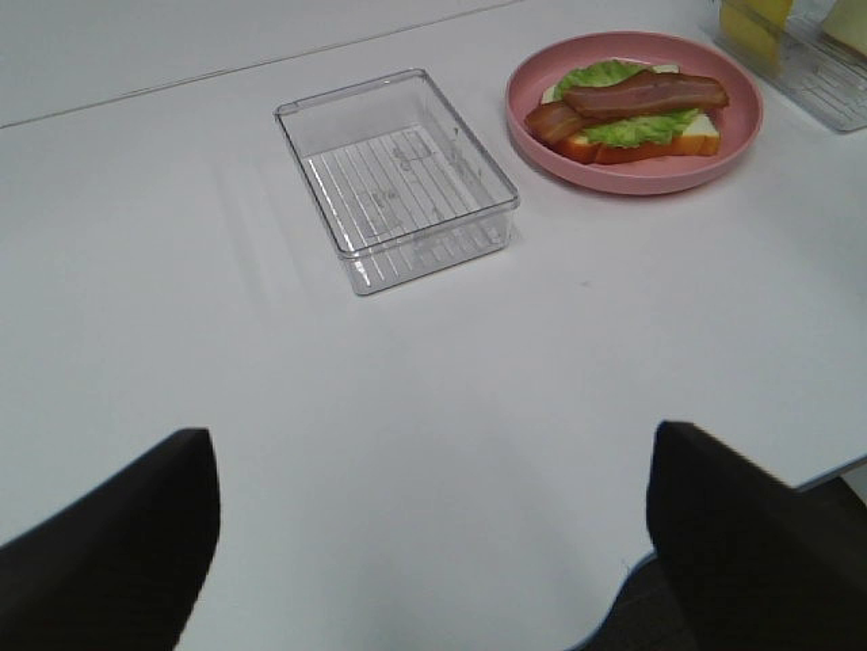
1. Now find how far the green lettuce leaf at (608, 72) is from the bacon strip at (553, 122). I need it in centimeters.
Around 9.2 cm
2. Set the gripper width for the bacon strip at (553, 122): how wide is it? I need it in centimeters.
Around 3.7 cm
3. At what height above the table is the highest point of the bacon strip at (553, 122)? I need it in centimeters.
Around 3.4 cm
